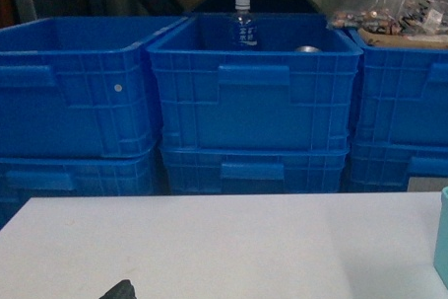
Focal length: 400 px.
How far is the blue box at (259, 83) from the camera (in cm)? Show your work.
True size ~ 28.8 cm
Endpoints: (159, 83), (352, 83)
Size in pixels = 352 - 159 = 193 px
Depth = focal length * true size / size in pixels = 400 * 28.8 / 193 = 59.7 cm
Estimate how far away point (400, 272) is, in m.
0.471
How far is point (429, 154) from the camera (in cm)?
67.9
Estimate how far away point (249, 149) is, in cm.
64.8
